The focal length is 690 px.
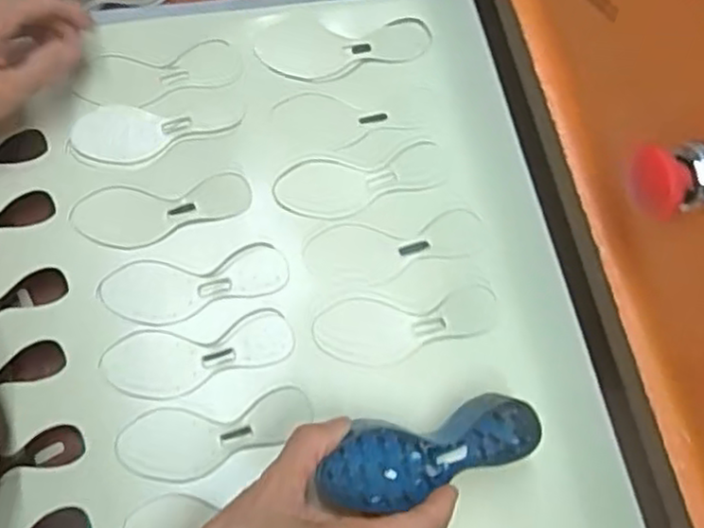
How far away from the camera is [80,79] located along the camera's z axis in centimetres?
51.5

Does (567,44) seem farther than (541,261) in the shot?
No

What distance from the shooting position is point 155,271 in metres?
0.48

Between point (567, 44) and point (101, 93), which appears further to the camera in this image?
point (101, 93)

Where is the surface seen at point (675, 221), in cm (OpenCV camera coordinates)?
(17.9, -2.4, 41.7)

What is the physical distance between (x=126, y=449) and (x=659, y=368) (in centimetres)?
33.4

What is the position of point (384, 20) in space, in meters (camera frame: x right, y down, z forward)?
(0.024, -0.196, 0.558)

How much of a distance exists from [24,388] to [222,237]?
0.17 metres

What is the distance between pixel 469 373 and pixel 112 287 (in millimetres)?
258

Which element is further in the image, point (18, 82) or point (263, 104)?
point (263, 104)

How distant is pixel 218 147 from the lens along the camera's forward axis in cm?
51.8

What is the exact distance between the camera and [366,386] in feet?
1.57

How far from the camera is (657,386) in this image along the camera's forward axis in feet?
1.40

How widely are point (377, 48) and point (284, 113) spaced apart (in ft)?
0.30

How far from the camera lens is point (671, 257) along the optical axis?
421 millimetres

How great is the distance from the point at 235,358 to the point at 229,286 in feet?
0.17

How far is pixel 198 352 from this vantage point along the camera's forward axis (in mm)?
472

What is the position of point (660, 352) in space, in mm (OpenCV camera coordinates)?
(176, 51, 429)

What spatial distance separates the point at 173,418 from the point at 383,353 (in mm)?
152

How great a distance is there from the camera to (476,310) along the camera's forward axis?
0.50 m

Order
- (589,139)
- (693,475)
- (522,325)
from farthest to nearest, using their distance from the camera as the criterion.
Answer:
(522,325)
(589,139)
(693,475)

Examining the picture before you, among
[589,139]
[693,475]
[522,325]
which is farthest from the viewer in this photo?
[522,325]

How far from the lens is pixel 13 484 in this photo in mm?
436
